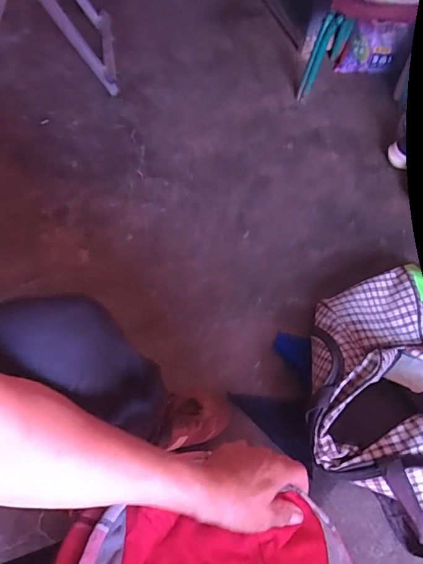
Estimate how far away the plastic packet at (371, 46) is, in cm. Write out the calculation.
Edges: (334, 71), (408, 25)
Real size ≈ 24.3 cm
Apparent size = √((408 − 334)² + (71 − 25)²) = 87 px
Focal length ≈ 430 px
Depth = focal length × real size / apparent size = 430 × 24.3 / 87 = 120.1 cm
